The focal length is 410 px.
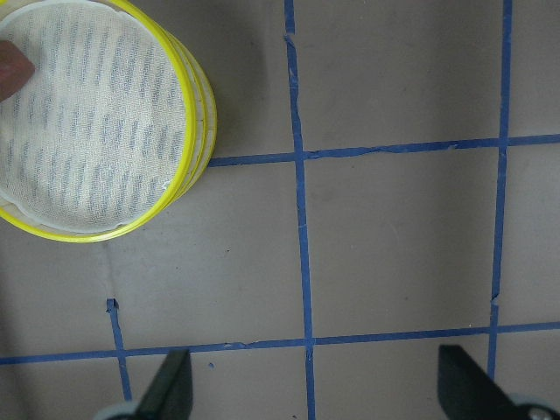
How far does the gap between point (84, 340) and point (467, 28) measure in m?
0.594

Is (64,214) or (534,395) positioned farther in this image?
(534,395)

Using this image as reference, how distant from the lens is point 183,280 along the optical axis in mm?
507

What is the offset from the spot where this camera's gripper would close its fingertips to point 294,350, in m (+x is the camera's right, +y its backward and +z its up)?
(0.005, -0.367, -0.124)

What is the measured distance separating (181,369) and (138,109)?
0.305m

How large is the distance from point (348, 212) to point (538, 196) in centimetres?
22.6

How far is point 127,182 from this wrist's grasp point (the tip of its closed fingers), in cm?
29.7

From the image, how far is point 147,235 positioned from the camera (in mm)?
495

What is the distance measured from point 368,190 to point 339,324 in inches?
6.90

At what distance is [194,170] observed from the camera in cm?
40.2

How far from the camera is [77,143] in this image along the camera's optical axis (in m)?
0.387

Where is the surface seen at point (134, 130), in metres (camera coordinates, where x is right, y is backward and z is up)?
(-0.139, -0.384, 0.075)

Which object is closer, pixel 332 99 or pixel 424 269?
pixel 332 99

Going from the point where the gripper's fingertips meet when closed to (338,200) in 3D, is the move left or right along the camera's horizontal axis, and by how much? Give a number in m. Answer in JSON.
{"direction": "right", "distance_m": 0.055}

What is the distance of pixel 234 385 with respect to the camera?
538 mm

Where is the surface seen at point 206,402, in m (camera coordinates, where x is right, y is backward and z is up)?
(-0.101, -0.544, -0.258)

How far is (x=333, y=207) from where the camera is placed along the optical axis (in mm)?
487

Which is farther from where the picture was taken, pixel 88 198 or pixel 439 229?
pixel 439 229

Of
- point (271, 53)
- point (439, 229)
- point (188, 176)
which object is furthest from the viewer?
point (439, 229)

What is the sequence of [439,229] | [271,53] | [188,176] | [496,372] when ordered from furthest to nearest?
[496,372], [439,229], [271,53], [188,176]

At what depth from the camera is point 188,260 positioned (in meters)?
0.502

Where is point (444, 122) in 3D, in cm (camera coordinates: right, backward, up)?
(18.6, -46.5, 10.0)

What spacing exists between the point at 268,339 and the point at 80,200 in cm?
28.1

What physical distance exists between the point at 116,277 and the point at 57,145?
18.9 centimetres

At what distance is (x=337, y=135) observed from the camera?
0.469m

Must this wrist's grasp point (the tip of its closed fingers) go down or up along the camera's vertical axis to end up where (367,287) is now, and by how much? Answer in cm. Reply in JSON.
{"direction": "down", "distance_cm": 3.9}

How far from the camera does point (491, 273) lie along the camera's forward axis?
1.652 feet
